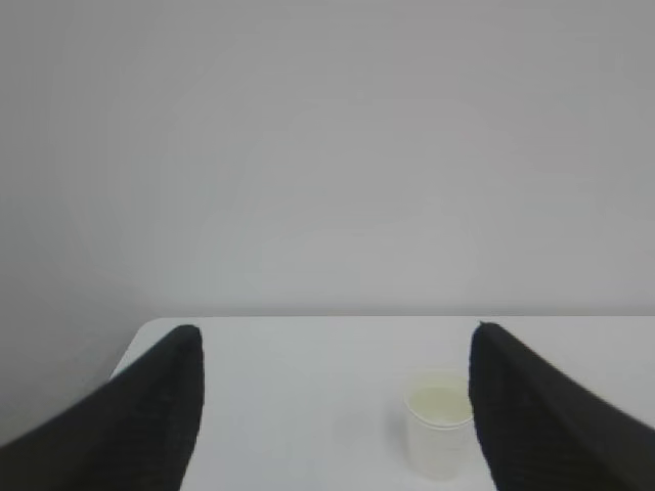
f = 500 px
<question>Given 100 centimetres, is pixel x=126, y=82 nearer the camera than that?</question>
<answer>Yes</answer>
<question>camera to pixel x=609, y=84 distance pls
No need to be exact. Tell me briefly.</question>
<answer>Depth: 60 centimetres.</answer>
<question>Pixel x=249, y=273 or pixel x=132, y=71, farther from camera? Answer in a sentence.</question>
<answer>Pixel x=249, y=273 is deeper.</answer>
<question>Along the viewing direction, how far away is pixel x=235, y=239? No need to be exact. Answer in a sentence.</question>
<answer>The camera is 71 centimetres from pixel x=235, y=239.</answer>
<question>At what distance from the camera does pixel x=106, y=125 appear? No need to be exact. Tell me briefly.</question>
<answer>Around 63 centimetres.</answer>
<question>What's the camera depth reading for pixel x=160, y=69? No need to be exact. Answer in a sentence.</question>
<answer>That's 60 centimetres.</answer>
